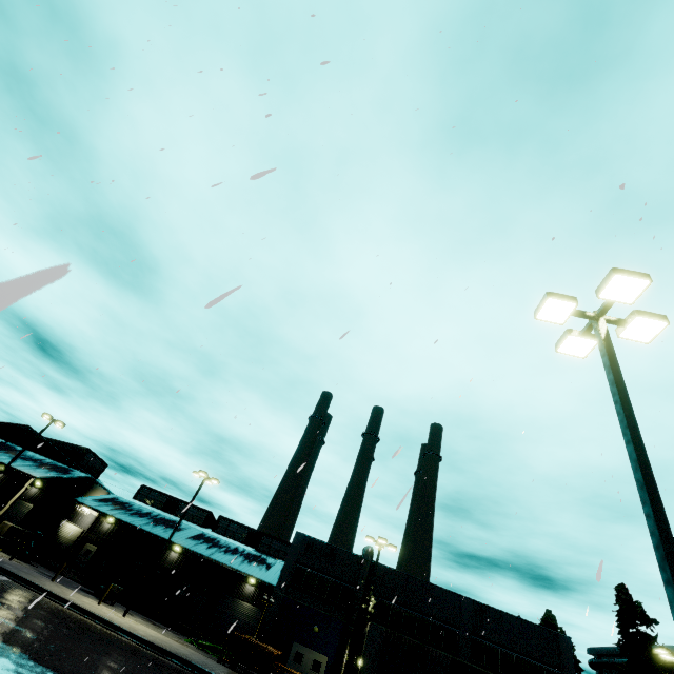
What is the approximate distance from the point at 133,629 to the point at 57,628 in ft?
24.3

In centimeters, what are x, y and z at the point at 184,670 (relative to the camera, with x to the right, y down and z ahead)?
(-778, 1705, 1723)

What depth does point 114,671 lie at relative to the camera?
12.2 metres

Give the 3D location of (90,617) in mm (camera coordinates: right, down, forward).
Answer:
(-13901, 15797, 18969)

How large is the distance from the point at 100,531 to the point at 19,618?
106ft

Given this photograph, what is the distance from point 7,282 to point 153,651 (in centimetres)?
2603

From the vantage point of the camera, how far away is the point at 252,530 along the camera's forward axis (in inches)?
1674

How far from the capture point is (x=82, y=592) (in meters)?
26.9

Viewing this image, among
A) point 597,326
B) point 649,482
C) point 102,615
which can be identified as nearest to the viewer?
point 649,482

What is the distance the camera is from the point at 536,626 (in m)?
29.0

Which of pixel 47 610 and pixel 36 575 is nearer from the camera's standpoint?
pixel 47 610

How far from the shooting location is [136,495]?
45.0 m

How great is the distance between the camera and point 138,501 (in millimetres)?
44156

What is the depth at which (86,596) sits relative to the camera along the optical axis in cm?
2569

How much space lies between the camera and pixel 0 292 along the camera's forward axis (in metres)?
0.33

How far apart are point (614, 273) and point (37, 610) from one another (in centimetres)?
2577

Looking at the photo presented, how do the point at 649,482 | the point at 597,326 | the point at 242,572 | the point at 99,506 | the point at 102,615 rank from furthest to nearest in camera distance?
the point at 99,506, the point at 242,572, the point at 102,615, the point at 597,326, the point at 649,482

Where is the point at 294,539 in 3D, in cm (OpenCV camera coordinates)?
(-414, 1968, 3272)

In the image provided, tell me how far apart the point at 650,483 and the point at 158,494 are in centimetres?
5292

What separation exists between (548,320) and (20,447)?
54.8 m

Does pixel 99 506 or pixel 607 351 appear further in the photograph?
pixel 99 506

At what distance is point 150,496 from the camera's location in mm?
45094

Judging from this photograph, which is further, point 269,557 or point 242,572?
point 269,557
